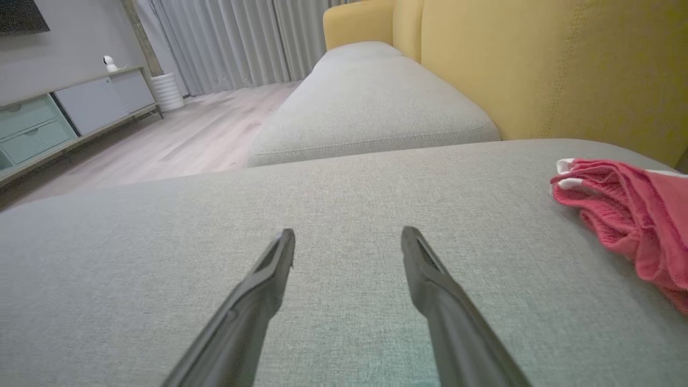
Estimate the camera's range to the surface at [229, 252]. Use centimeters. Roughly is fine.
Around 23 cm.
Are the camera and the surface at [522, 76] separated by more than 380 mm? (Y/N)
Y
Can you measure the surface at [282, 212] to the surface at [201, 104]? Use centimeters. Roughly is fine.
Straight line: 334 cm.
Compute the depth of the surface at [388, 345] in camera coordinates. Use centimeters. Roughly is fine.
Its depth is about 15 cm.
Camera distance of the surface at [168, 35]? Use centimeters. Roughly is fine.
The surface at [168, 35] sits about 311 cm away.
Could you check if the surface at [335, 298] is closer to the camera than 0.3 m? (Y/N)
Y
